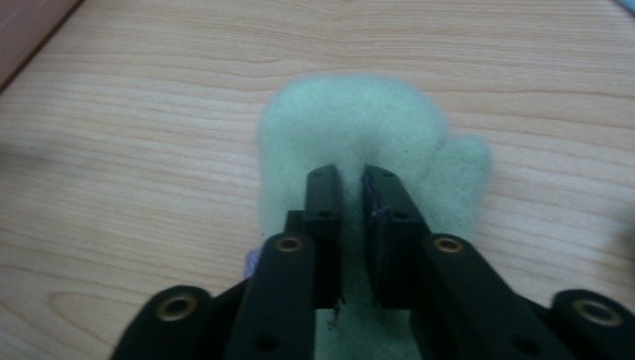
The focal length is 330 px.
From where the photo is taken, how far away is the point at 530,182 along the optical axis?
11.7cm

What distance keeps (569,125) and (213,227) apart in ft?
0.472

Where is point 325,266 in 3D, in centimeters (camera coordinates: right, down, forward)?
(0.2, 1.9, 7.3)

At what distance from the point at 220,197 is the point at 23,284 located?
0.272 feet

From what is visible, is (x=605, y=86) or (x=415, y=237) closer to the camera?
(x=415, y=237)

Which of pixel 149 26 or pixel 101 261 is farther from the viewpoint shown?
pixel 149 26

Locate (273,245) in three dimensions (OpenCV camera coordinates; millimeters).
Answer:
(-9, 14, 69)

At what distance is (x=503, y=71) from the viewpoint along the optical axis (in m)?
0.142

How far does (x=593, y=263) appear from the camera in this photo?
102 mm

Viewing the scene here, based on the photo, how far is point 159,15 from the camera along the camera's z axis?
19.8cm

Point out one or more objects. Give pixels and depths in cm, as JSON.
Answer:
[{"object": "pale green mitten", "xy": [352, 119], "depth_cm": 9.3}]

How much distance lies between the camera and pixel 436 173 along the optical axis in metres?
0.094

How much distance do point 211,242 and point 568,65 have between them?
0.165 meters

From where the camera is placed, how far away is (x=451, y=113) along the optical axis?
0.135 meters

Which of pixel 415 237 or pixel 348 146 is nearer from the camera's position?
pixel 415 237

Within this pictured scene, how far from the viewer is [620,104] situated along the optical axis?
0.126 m

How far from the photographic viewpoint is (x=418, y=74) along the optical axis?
0.148m

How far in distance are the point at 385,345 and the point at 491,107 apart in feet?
0.345
